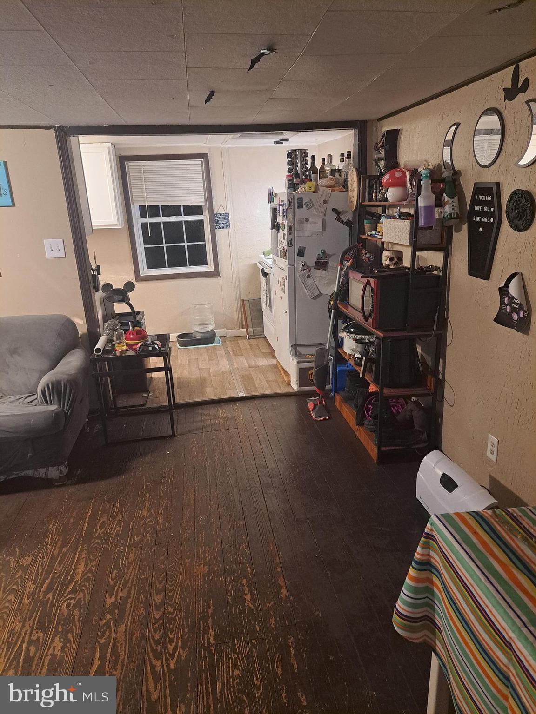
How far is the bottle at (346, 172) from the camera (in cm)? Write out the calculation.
Endpoints: (350, 151), (343, 188)
Real size ≈ 29.0 cm
Size in the image = √((350 − 343)² + (188 − 151)²) = 38 px
Focal length ≈ 500 px
Depth = focal length × real size / size in the image = 500 × 29.0 / 38 = 381.6 cm
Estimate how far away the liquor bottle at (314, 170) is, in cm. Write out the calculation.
Endpoints: (313, 154), (313, 182)
Real size ≈ 21.5 cm
Size in the image = 182 − 154 = 28 px
Depth = focal length × real size / size in the image = 500 × 21.5 / 28 = 383.9 cm
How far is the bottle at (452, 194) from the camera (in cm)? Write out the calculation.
Endpoints: (449, 170), (451, 225)
Real size ≈ 26.6 cm
Size in the image = √((451 − 449)² + (225 − 170)²) = 55 px
Depth = focal length × real size / size in the image = 500 × 26.6 / 55 = 241.8 cm
